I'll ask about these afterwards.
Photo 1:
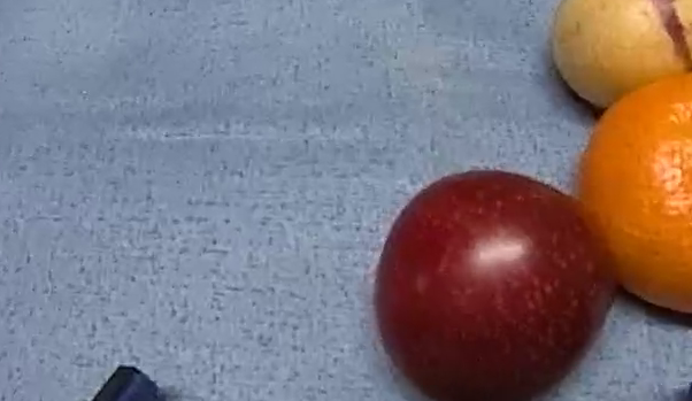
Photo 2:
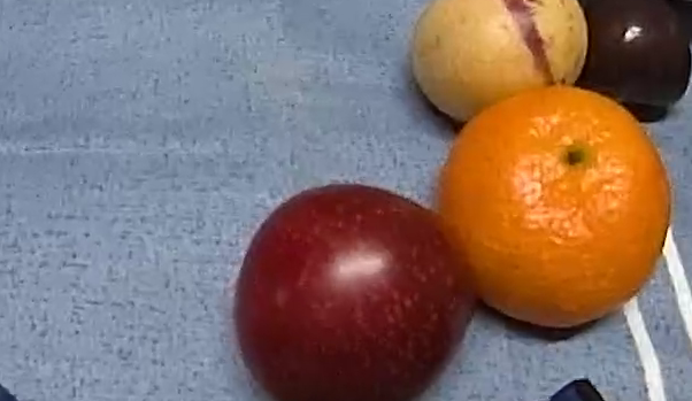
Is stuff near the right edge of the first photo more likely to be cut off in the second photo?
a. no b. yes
a

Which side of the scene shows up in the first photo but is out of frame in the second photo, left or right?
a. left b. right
a

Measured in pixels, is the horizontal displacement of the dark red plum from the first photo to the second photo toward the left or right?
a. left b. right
a

